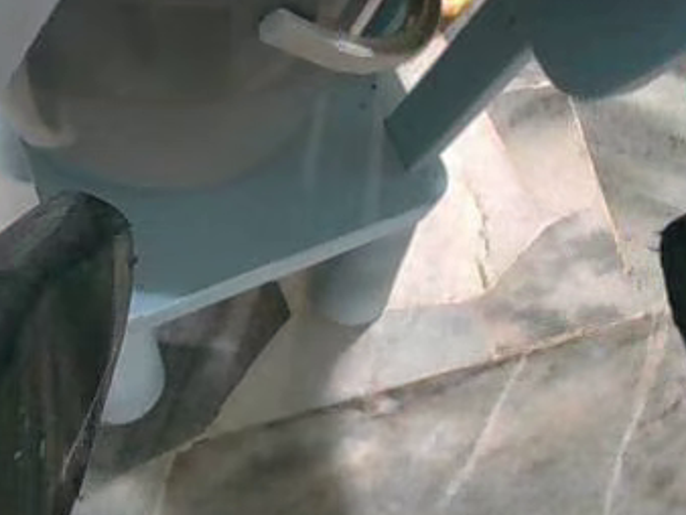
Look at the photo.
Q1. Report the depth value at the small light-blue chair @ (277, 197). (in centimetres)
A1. 60 centimetres

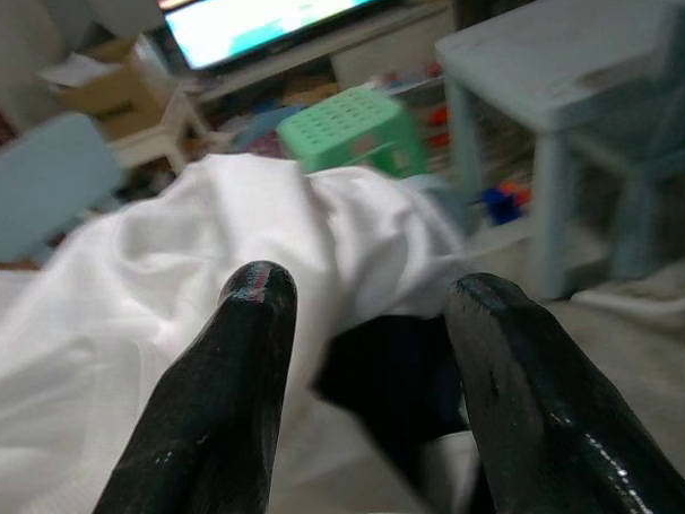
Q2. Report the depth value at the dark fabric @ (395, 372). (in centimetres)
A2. 27 centimetres

